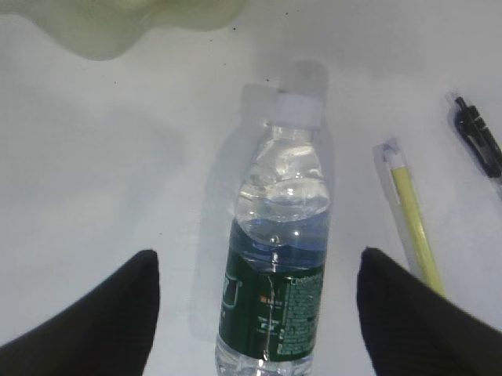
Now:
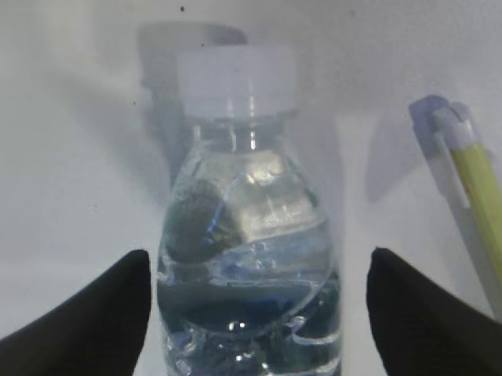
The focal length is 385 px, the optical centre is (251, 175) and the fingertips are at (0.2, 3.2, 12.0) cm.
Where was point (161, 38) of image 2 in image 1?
[253, 92]
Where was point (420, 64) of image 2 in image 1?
[379, 126]
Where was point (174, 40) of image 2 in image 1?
[260, 94]
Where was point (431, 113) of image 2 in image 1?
[382, 152]
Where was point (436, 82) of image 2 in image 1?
[386, 136]
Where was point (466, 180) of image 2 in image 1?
[398, 187]
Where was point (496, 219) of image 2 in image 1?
[412, 210]
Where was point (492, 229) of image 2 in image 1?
[410, 216]
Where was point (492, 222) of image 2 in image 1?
[410, 212]
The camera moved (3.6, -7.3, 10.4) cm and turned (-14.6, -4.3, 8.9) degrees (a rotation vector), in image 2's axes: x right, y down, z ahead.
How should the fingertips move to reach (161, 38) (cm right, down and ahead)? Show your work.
In image 1: (253, 92)
Lens distortion: small
Without the rotation = (253, 92) rotated by (14.6, 4.3, -8.9) degrees = (261, -21)
Disparity in x = 261 - 161 = 100 px
Pixels from centre = 261 - 251 = 10 px
Depth = (focal length × move right - pixels from centre × move ahead) / disparity = (385 × 3.6 - 10 × 10.4) / 100 = (1386 - 104) / 100 = 1282 / 100 = 12.8 cm
Right of the camera = (x - centre x) × depth / focal length = (161 - 251) × 12.8 / 385 = -3.0 cm
Down from the camera = (y - centre y) × depth / focal length = (38 - 175) × 12.8 / 385 = -4.6 cm
Offset = (right, down, depth) - fingertips = (-3.0, -4.6, 12.8) - (0.2, 3.2, 12.0) = (-3.2, -7.8, 0.8) cm
Is that point where the fingertips would close? no
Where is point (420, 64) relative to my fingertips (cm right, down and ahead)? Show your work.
In image 1: (379, 126)
Lens distortion: small
Without the rotation = (379, 126) rotated by (14.6, 4.3, -8.9) degrees = (405, -7)
Disparity in y = -7 - 64 = -71 px
Pixels from centre = -7 - 175 = -182 px
Depth = (focal length × move down - pixels from centre × move ahead) / disparity = (385 × (-7.3) - (-182) × 10.4) / (-71) = (-2810.5 - (-1892.8)) / (-71) = -917.7 / (-71) = 12.9 cm
Right of the camera = (x - centre x) × depth / focal length = (420 - 251) × 12.9 / 385 = 5.7 cm
Down from the camera = (y - centre y) × depth / focal length = (64 - 175) × 12.9 / 385 = -3.7 cm
Offset = (right, down, depth) - fingertips = (5.7, -3.7, 12.9) - (0.2, 3.2, 12.0) = (5.5, -6.9, 0.9) cm
Is that point where the fingertips would close? no
